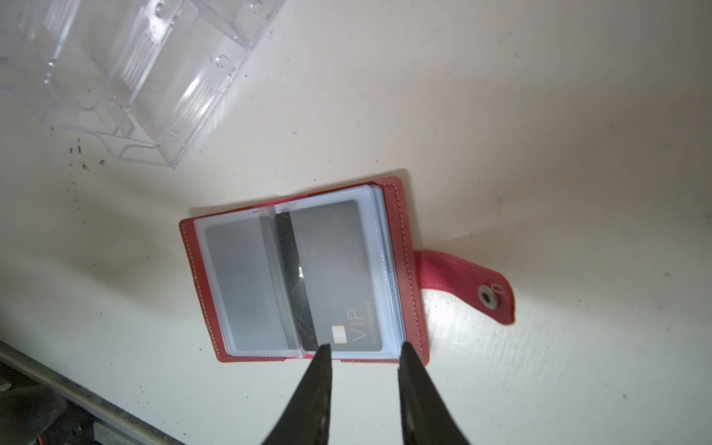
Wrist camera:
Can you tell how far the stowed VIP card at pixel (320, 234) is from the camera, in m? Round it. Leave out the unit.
0.15
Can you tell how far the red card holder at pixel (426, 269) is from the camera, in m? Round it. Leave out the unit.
0.14
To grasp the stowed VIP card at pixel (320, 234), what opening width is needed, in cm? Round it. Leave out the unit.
5
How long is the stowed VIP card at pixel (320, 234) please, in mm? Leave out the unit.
86
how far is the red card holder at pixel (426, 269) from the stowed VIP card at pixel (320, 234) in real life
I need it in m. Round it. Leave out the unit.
0.06
